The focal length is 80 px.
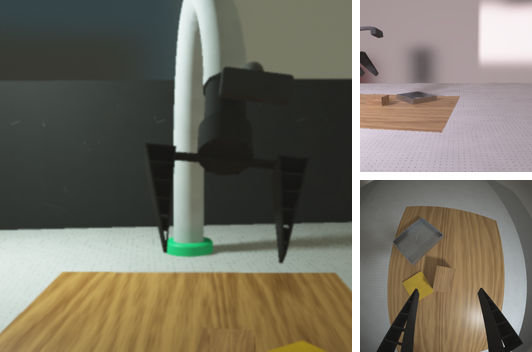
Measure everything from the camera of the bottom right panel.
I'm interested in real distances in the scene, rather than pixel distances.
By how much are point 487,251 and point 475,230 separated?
91 mm

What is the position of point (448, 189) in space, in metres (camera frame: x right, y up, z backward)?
(0.014, 0.420, -0.322)

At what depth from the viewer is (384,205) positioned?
0.26 meters

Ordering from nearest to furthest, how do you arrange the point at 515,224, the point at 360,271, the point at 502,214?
the point at 360,271, the point at 502,214, the point at 515,224

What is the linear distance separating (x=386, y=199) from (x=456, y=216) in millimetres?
414

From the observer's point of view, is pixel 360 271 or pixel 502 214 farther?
pixel 502 214

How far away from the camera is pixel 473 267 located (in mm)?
267

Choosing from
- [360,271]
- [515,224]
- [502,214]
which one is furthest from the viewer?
[515,224]

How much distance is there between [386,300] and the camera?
21.1 cm

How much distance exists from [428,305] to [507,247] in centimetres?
40.3

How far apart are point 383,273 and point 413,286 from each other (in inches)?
4.73

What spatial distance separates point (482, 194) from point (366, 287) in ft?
2.55

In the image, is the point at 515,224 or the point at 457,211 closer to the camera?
the point at 457,211

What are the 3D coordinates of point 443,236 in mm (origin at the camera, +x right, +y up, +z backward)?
(-9, 94, -254)

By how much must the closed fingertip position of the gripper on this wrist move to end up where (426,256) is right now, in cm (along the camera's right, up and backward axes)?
(-6.6, 7.5, -11.6)

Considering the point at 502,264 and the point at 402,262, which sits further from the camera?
the point at 502,264

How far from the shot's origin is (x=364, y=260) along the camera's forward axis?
0.706ft

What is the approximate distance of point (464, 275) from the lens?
0.26 metres

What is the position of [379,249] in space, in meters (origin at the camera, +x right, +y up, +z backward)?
(-0.245, 0.060, -0.231)

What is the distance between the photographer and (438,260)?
0.26 metres

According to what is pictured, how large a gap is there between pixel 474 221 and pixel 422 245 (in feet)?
0.76

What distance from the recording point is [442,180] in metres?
0.34

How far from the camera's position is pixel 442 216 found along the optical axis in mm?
283

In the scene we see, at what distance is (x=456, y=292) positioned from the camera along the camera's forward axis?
247mm

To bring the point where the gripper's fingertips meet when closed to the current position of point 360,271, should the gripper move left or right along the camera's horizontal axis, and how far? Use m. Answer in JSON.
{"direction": "left", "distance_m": 0.351}

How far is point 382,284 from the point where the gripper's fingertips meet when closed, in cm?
23.4
